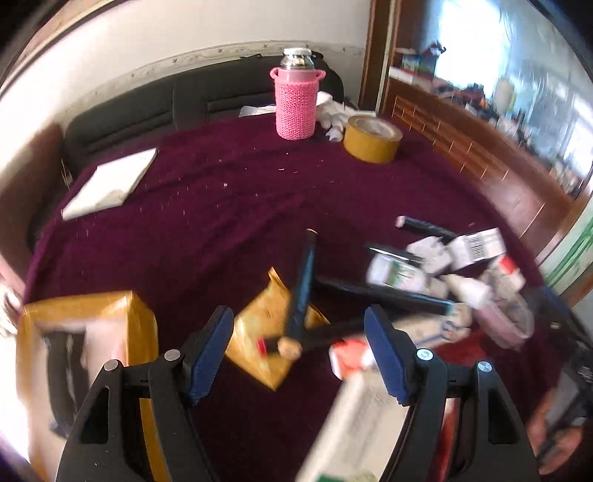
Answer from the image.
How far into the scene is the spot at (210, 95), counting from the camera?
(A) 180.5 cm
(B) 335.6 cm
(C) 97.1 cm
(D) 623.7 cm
C

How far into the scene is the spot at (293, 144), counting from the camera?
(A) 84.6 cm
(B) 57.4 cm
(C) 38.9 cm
C

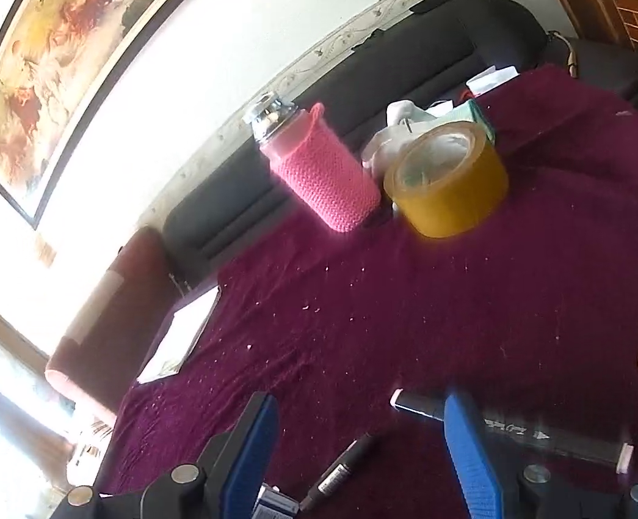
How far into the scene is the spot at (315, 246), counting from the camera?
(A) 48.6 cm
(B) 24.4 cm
A

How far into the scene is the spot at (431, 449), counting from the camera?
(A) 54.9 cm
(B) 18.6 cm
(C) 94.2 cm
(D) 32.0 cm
B

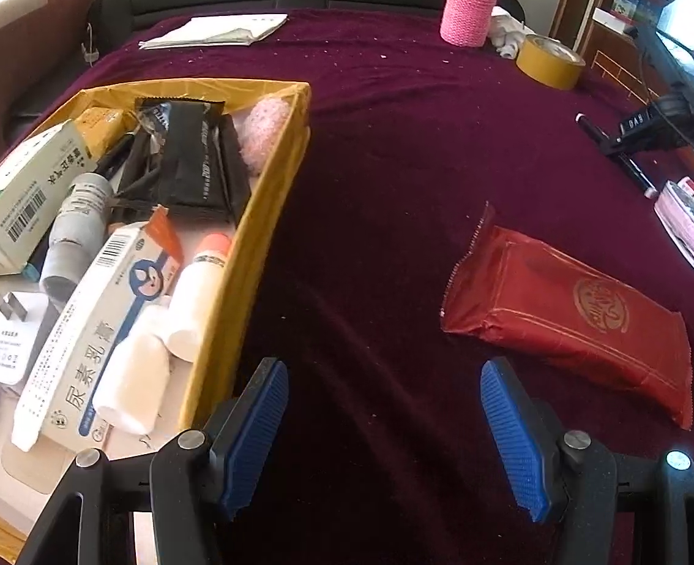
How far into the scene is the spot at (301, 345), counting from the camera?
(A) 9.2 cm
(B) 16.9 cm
B

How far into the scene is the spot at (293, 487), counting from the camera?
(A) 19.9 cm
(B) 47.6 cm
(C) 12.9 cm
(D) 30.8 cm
C

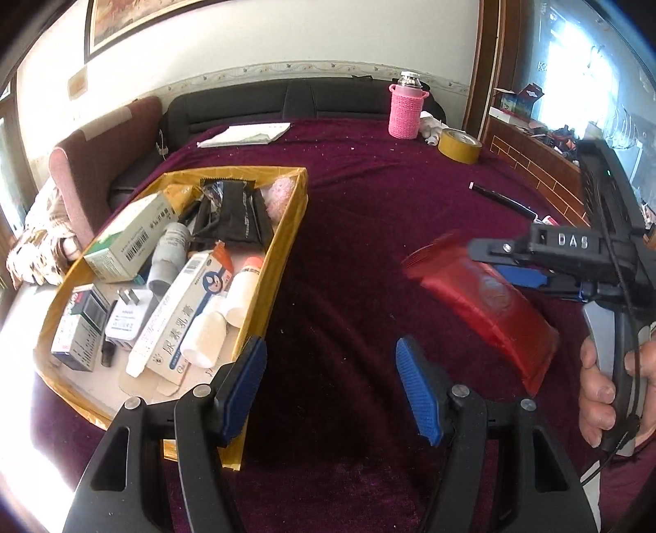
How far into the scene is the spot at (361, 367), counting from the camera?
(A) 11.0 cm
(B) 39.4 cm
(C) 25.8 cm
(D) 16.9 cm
D

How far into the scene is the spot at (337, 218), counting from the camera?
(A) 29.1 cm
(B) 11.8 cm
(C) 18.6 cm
A

